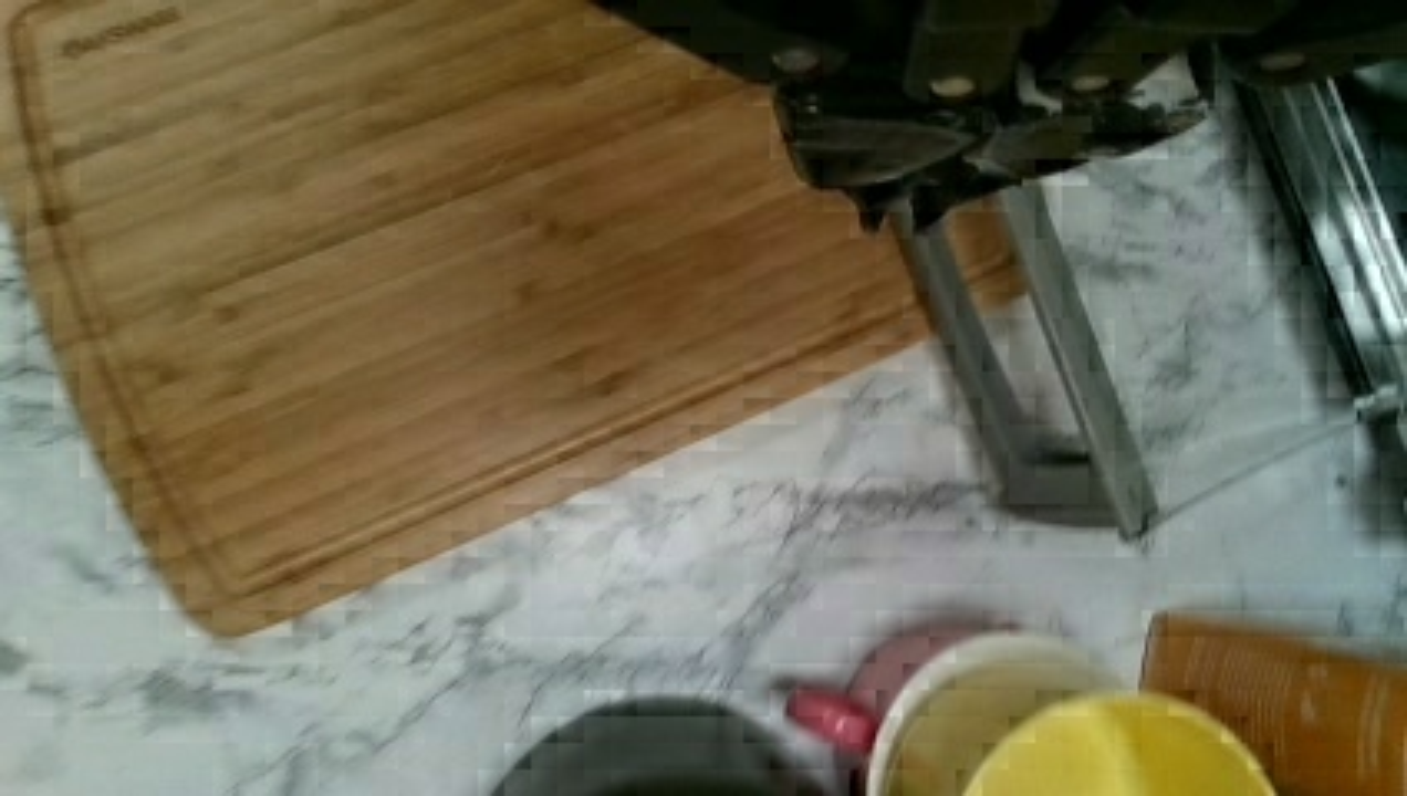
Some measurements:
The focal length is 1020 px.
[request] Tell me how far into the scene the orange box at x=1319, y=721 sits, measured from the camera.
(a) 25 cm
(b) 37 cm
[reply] b
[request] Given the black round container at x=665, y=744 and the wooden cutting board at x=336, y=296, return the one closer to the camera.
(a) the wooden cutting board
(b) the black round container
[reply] b
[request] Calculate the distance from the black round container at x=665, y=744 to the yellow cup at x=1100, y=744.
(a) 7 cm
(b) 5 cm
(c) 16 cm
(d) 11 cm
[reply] c
